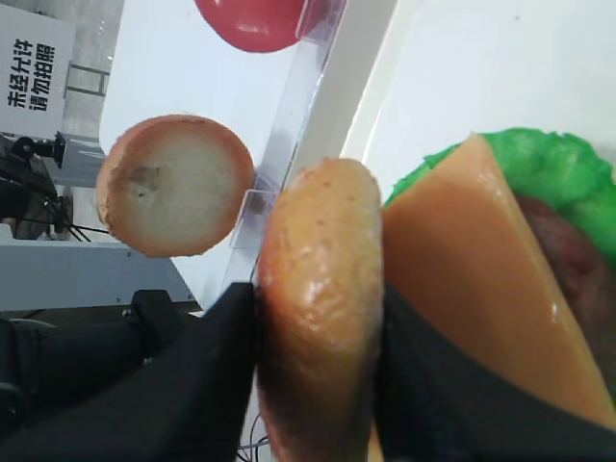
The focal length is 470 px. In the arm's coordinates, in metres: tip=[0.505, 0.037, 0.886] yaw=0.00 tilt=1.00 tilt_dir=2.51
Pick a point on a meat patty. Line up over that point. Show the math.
Meat patty: at (580, 269)
Going straight down, the gripper lands at: (416, 307)
Offset right in the image ≈ 0.045 m
Offset up in the image ≈ 0.012 m
Image right, in the arm's axes = (cos(yaw), sin(yaw)) = (cos(0.00), sin(0.00)) = (1.000, 0.000)
Image up, in the arm's axes = (-sin(yaw), cos(yaw)) = (0.000, 1.000)
Move = offset right × image right + offset up × image up = 0.045 × (1.000, 0.000) + 0.012 × (0.000, 1.000) = (0.045, 0.012) m
Target = tip + move = (0.505, 0.037) + (0.045, 0.012) = (0.550, 0.049) m
Distance to move = √(0.045² + 0.012²) = 0.047 m
Lined up to begin with (within 0.02 m)? 0.047 ≥ 0.02, so no
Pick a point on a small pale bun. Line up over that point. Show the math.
Small pale bun: at (176, 175)
Going straight down, the gripper lands at: (416, 307)
Offset right in the image ≈ -0.174 m
Offset up in the image ≈ 0.072 m
Image right, in the arm's axes = (cos(yaw), sin(yaw)) = (cos(0.00), sin(0.00)) = (1.000, 0.000)
Image up, in the arm's axes = (-sin(yaw), cos(yaw)) = (0.000, 1.000)
Move = offset right × image right + offset up × image up = -0.174 × (1.000, 0.000) + 0.072 × (0.000, 1.000) = (-0.174, 0.072) m
Target = tip + move = (0.505, 0.037) + (-0.174, 0.072) = (0.331, 0.109) m
Distance to move = √((-0.174)² + 0.072²) = 0.188 m
Lined up to begin with (within 0.02 m)? 0.188 ≥ 0.02, so no
